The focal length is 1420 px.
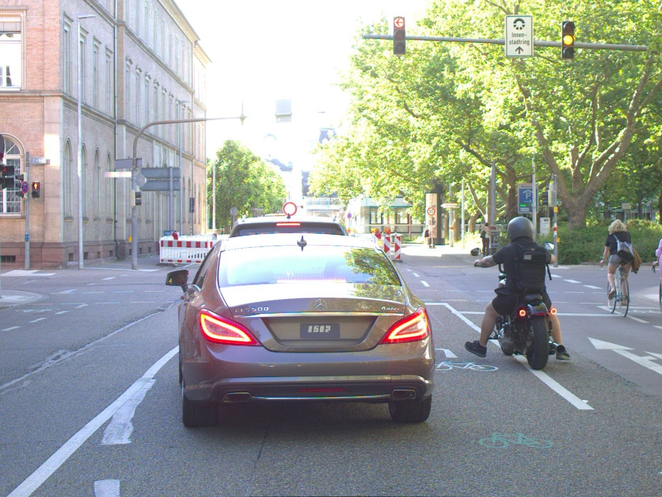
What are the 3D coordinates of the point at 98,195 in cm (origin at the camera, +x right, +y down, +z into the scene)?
(-883, -200, 5390)

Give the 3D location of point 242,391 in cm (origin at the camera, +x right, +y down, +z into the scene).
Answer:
(-59, 95, 952)

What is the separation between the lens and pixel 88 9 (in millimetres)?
51376

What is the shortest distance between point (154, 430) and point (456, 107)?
61.3 m

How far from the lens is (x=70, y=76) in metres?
48.3

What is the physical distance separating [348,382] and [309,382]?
27 centimetres

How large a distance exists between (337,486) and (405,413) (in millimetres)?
2527

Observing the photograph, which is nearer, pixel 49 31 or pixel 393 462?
pixel 393 462

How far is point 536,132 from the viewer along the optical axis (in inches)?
2315

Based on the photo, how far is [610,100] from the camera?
196ft

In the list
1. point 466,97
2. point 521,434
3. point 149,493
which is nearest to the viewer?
point 149,493

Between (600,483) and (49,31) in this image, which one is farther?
(49,31)

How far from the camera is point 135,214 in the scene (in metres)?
60.8

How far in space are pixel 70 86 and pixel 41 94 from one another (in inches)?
40.1

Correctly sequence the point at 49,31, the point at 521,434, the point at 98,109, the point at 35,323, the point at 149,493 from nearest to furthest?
the point at 149,493
the point at 521,434
the point at 35,323
the point at 49,31
the point at 98,109

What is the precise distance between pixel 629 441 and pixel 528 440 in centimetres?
73

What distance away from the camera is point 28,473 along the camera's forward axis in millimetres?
8885

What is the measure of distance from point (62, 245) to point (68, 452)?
3942 centimetres

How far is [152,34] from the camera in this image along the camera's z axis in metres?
64.7

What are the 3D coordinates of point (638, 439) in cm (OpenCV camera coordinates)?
(220, 136, 1013)

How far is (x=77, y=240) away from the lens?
49.0 metres

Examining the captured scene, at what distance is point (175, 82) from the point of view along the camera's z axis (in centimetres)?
7512

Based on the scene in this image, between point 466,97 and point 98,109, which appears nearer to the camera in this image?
point 98,109
